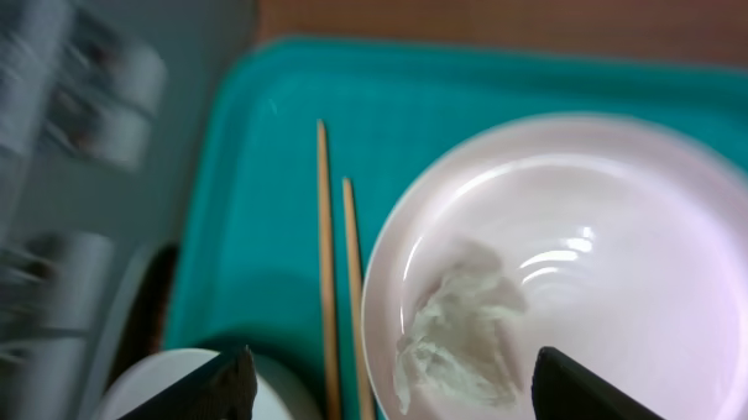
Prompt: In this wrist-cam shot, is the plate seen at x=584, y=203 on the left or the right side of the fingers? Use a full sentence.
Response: Relative to the gripper, the plate seen at x=584, y=203 is on the right.

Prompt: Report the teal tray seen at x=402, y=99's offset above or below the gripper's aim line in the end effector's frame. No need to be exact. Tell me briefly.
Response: It's 4 centimeters up in the gripper's frame.

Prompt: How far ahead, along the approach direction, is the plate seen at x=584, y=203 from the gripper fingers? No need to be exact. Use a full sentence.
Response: In the pointing direction, the distance still to close between the jaws and the plate seen at x=584, y=203 is 11 centimeters.

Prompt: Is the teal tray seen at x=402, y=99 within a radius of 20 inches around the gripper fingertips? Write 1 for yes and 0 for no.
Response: 1

